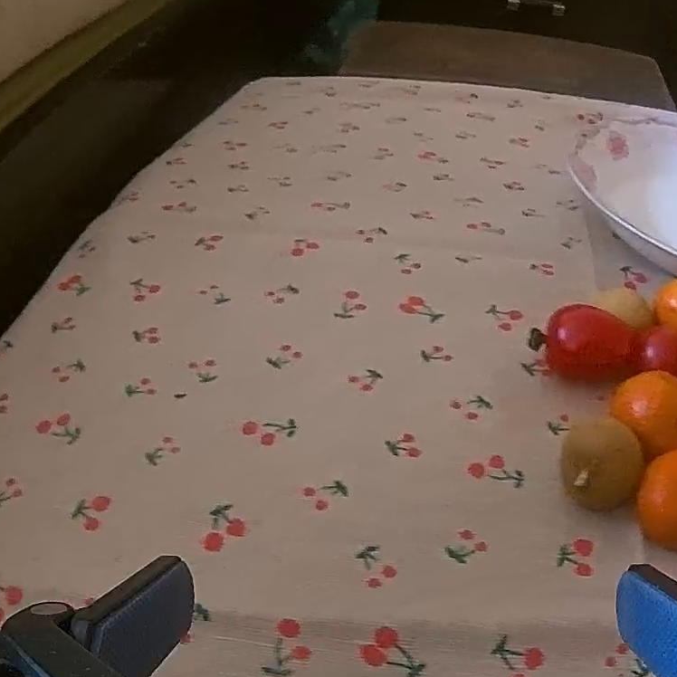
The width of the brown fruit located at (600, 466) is 2.8 centimeters.
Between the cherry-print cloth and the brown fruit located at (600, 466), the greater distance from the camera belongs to the cherry-print cloth.
